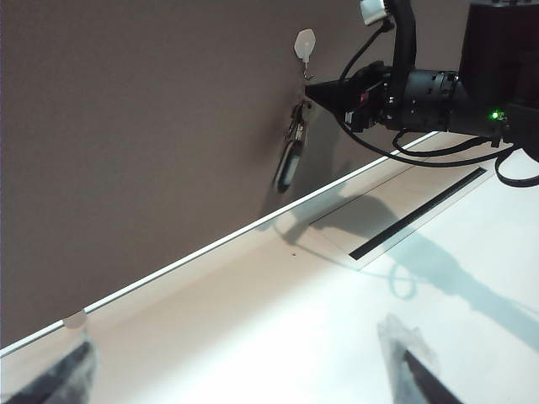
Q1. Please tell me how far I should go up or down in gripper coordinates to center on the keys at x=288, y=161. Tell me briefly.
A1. Shift 11.1 cm down.

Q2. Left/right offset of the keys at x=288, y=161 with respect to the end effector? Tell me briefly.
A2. Maybe 2.1 cm right.

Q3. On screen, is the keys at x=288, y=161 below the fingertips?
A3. No.

